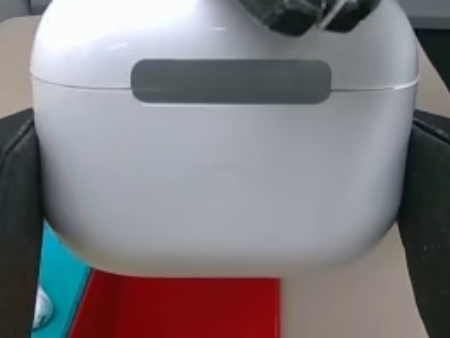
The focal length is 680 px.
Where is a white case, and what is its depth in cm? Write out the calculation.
Pixel: (182, 170)
Edge pixels: (35, 120), (411, 120)
Span in the image = 411 - 35 = 376 px
Actual span: about 4.8 cm
Distance from the camera = focal length * actual span / span in the image = 680 * 4.8 / 376 = 8.7 cm
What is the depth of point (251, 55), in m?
0.083
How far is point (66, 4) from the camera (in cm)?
8.8
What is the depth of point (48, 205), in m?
0.094
